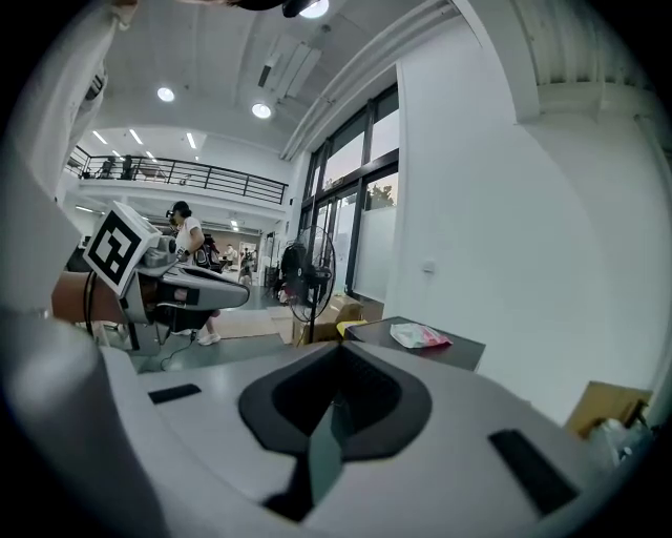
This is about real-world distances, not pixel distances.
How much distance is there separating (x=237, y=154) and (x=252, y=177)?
836 mm

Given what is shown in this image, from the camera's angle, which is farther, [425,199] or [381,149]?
[381,149]

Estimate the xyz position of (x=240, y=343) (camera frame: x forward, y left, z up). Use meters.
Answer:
(1.702, 1.236, -0.955)

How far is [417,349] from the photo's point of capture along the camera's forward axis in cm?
57.1

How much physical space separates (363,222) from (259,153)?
13.755 ft

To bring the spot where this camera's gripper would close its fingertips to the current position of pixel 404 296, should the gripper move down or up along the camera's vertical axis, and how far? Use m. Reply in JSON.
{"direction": "down", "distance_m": 0.201}

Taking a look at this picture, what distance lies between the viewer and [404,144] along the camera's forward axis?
130.0 centimetres

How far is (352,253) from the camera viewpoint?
7.617 ft

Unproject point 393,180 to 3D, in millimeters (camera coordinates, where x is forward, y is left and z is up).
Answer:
(1788, -671, 1084)

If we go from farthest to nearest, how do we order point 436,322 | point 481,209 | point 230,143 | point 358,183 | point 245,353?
point 230,143 → point 358,183 → point 245,353 → point 436,322 → point 481,209

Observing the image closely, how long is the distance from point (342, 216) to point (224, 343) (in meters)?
2.54

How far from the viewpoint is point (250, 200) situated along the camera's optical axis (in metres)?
3.94

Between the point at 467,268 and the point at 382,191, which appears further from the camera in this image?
the point at 382,191

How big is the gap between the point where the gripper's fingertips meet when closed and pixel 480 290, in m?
1.12

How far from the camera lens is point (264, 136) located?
3.53m

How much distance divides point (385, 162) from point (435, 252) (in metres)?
1.40

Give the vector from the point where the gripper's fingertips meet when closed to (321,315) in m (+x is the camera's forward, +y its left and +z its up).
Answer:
(1.726, 0.202, -0.524)

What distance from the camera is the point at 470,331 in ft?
2.67

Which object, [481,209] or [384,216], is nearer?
[481,209]

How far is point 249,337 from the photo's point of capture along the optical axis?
6.065 feet

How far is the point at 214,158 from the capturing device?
3.27 meters

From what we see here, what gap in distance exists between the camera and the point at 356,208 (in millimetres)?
2283

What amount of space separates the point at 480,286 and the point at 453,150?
102.9cm

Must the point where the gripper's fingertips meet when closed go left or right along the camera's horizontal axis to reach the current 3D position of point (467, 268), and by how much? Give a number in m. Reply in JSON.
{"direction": "right", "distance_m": 0.845}

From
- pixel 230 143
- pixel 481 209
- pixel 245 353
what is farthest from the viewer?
pixel 230 143

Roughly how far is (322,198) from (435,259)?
8.872ft

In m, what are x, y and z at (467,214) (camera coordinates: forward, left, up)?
(0.872, -0.863, 0.351)
